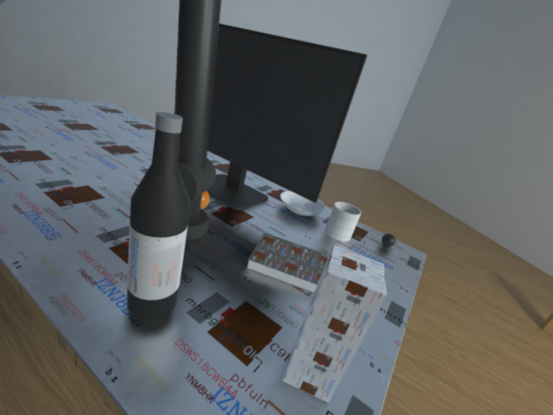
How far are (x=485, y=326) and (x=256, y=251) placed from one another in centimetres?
171.7

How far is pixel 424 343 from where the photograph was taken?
139.5 cm

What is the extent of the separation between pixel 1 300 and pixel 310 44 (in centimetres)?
136.6

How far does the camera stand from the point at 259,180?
109.8 cm

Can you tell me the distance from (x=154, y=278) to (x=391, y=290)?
0.522 metres

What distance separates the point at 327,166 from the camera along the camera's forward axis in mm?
722

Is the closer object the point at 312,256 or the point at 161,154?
the point at 161,154

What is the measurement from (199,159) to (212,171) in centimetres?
6.2

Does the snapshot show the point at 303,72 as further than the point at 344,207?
No

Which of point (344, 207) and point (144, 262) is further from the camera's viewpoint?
point (344, 207)

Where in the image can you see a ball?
(388, 240)

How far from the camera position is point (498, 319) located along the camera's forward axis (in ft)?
5.689

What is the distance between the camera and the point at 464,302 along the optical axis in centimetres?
181.0

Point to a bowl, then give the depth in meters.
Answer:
(301, 204), 0.978 meters

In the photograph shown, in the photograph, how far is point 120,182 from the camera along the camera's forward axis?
0.798 metres

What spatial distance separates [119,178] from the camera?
819mm

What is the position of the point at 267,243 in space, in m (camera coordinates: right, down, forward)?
(-0.020, 0.083, 0.666)

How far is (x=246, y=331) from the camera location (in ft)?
1.503

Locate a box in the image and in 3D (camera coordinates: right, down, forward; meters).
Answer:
(335, 322), at (0.070, 0.137, 0.338)

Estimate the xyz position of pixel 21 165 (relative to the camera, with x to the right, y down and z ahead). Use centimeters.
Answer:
(-67.0, -11.0, 74.6)

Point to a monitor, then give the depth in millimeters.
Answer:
(277,112), 764 millimeters
